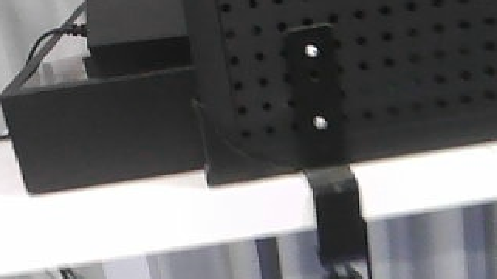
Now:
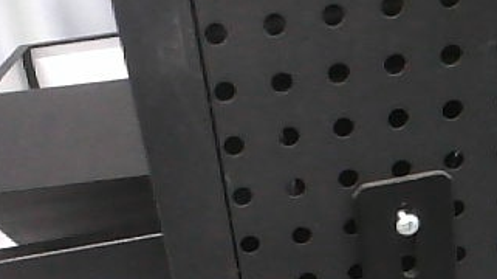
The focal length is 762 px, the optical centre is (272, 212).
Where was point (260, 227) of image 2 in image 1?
[239, 52]
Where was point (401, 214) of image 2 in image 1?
[309, 46]
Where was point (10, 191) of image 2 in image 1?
[111, 44]
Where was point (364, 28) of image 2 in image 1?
out of view
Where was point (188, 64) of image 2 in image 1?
out of view
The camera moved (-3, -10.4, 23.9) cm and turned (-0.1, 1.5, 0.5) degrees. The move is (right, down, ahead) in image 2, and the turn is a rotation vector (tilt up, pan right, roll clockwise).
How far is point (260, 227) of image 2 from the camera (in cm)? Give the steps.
In image 1: (239, 52)
Lens distortion: small
Without the rotation = (239, 52) rotated by (0.1, -1.5, -0.5) degrees = (218, 51)
Parallax in y = 51 - 227 = -176 px
Pixels from centre = 51 - 212 = -161 px
Depth = (focal length · move down - pixels from centre · move ahead) / parallax = (762 · (-10.4) - (-161) · 23.9) / (-176) = (-7924.8 - (-3847.9)) / (-176) = -4076.9 / (-176) = 23.2 cm
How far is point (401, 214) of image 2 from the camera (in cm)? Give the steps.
In image 1: (309, 46)
Lens distortion: small
Without the rotation = (309, 46) rotated by (0.1, -1.5, -0.5) degrees = (288, 45)
Parallax in y = 45 - 214 = -169 px
Pixels from centre = 45 - 212 = -167 px
Depth = (focal length · move down - pixels from centre · move ahead) / parallax = (762 · (-10.4) - (-167) · 23.9) / (-169) = (-7924.8 - (-3991.3)) / (-169) = -3933.5 / (-169) = 23.3 cm
